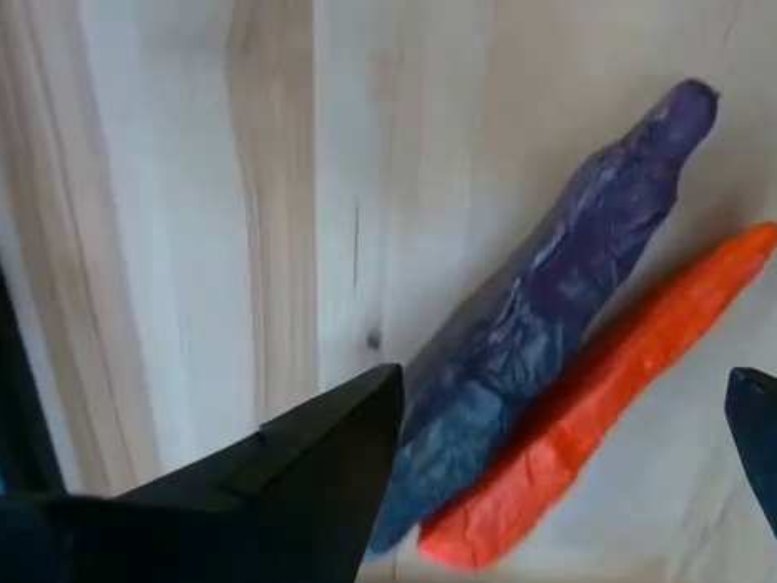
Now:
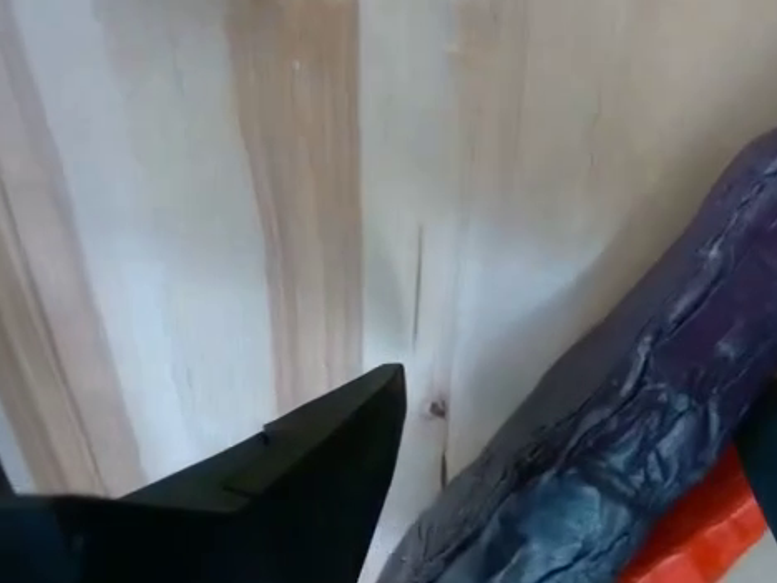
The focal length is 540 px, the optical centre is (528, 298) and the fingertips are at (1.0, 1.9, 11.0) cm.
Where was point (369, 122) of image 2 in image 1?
[320, 134]
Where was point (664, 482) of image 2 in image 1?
[526, 380]
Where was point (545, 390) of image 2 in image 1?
[447, 321]
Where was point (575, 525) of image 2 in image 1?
[463, 410]
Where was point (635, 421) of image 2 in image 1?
[506, 336]
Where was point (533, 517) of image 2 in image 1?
[435, 404]
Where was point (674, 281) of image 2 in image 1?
[536, 243]
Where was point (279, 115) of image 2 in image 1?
[260, 128]
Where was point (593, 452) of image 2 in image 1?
[477, 357]
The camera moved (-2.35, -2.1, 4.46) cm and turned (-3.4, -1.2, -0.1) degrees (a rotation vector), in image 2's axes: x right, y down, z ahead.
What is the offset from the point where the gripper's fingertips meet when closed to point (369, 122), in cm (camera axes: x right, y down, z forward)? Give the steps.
Same point in image 1: (320, 134)
Lens distortion: small
Without the rotation = (320, 134) rotated by (3.4, 1.2, 0.1) degrees = (329, 99)
Shift in x = 329 - 369 = -40 px
Pixels from centre = 329 - 528 = -199 px
Depth = (focal length × move right - pixels from centre × move ahead) / shift = (540 × (-2.35) - (-199) × 4.46) / (-40) = (-1269 - (-887.54)) / (-40) = -381.46 / (-40) = 9.5 cm
Right of the camera = (x - centre x) × depth / focal length = (369 - 528) × 9.5 / 540 = -2.8 cm
Down from the camera = (y - centre y) × depth / focal length = (122 - 298) × 9.5 / 540 = -3.1 cm
From the fingertips = (right, down, depth) - fingertips = (-2.8, -3.1, 9.5) - (1.0, 1.9, 11.0) = (-3.8, -5.0, -1.5) cm
Between the fingers? no
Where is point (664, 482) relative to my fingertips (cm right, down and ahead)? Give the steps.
Same point in image 1: (526, 380)
Lens distortion: small
Without the rotation = (526, 380) rotated by (3.4, 1.2, 0.1) degrees = (537, 347)
Shift in y = 347 - 482 = -135 px
Pixels from centre = 347 - 298 = 49 px
Depth = (focal length × move down - pixels from centre × move ahead) / shift = (540 × (-2.1) - 49 × 4.46) / (-135) = (-1134 - 218.54) / (-135) = -1352.54 / (-135) = 10.0 cm
Right of the camera = (x - centre x) × depth / focal length = (664 - 528) × 10.0 / 540 = 2.5 cm
Down from the camera = (y - centre y) × depth / focal length = (482 - 298) × 10.0 / 540 = 3.4 cm
From the fingertips = (right, down, depth) - fingertips = (2.5, 3.4, 10.0) - (1.0, 1.9, 11.0) = (1.5, 1.5, -1.0) cm
Between the fingers? maybe
